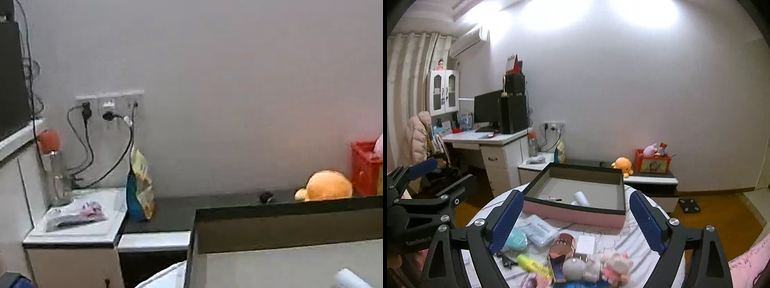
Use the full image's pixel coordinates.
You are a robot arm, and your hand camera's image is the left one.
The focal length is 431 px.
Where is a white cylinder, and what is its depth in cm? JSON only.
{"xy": [354, 286], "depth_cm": 37.1}
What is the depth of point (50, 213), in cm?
131.4
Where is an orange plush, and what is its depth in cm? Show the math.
Pixel: (323, 187)
Opposite edges: (303, 187), (350, 183)
Apparent size = sqrt((350 - 303)**2 + (187 - 183)**2) = 47 px
True size ~ 14.7 cm
Distance = focal length * true size / apparent size = 431 * 14.7 / 47 = 134.8 cm
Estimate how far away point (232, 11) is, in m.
1.388
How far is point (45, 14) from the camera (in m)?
1.386
